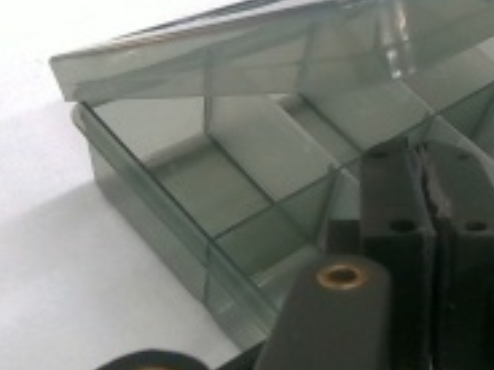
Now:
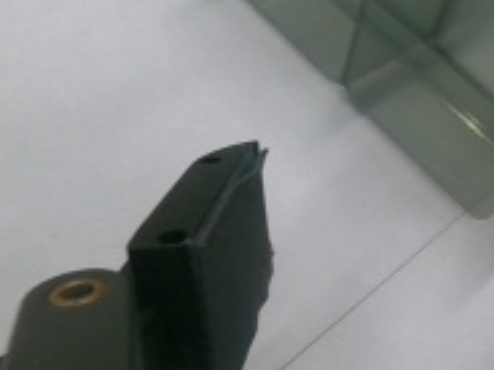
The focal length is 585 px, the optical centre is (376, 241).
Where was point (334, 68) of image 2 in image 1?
[197, 289]
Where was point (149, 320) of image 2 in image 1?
on the gripper
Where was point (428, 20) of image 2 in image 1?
[300, 233]
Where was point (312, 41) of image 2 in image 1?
[176, 261]
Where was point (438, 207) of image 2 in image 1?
out of view
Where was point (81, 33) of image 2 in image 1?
out of view
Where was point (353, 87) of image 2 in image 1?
[215, 310]
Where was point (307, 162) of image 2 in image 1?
out of view
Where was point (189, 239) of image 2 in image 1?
on the gripper
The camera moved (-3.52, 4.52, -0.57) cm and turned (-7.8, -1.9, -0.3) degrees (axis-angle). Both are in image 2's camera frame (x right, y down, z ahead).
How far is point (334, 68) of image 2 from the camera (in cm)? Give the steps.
In image 1: (197, 289)
Lens distortion: small
Corrected for the turn = (197, 289) rotated by (7.8, 1.9, 0.3) degrees = (218, 208)
Disparity in y = 208 − 68 = 140 px
Pixels from centre = 208 − 241 = -33 px
Depth = (focal length × move down − pixels from centre × move ahead) ÷ disparity = (585 × 4.52 − (-33) × (-0.57)) ÷ 140 = (2644.2 − 18.81) ÷ 140 = 2625.39 ÷ 140 = 18.8 cm
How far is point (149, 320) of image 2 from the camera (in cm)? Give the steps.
In image 1: it moves with the camera, so can't triangulate
Depth ≈ 8.1 cm
